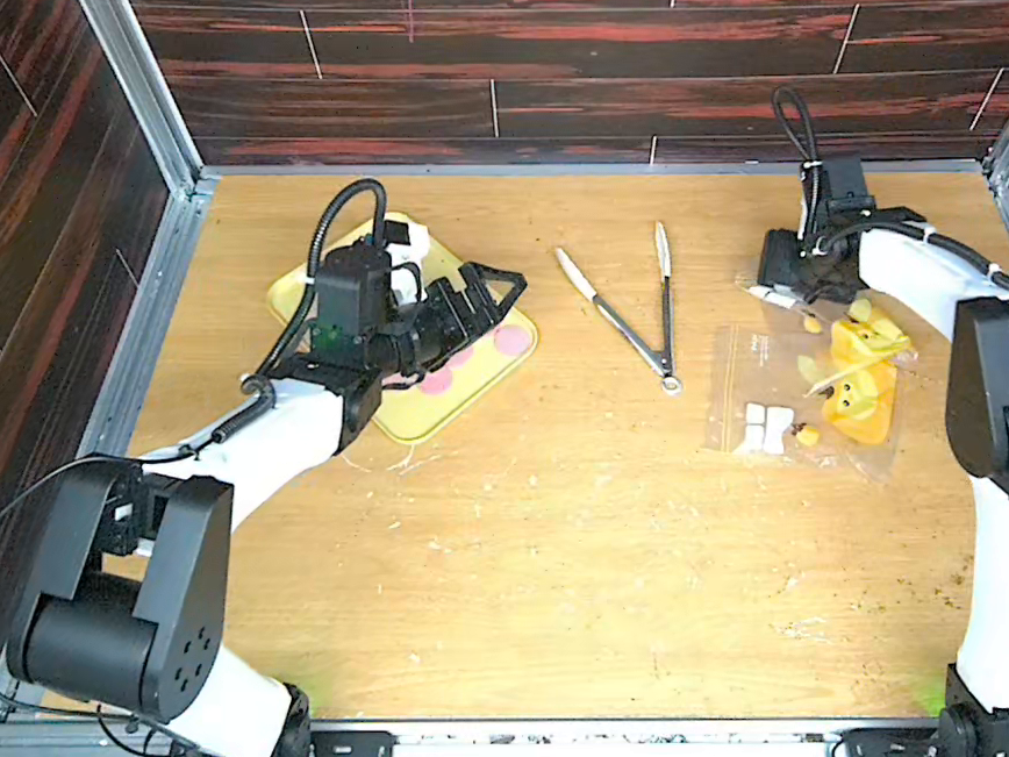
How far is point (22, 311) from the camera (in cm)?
89.5
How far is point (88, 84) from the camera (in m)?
1.016
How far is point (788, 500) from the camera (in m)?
0.916
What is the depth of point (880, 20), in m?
1.045
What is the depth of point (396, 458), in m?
0.943
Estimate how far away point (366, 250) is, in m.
0.740
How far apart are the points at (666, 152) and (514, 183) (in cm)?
22.3
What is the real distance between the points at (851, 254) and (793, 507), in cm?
29.9
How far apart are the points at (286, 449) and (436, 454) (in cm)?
37.9
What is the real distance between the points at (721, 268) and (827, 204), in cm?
26.4
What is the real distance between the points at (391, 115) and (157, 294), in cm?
39.3
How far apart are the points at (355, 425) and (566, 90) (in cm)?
58.9
